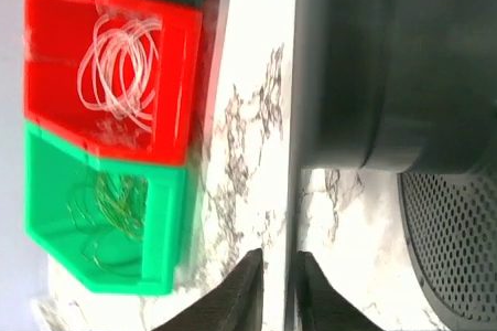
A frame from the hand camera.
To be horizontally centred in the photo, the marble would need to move left.
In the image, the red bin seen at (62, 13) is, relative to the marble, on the left.
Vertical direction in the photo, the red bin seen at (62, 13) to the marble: down.
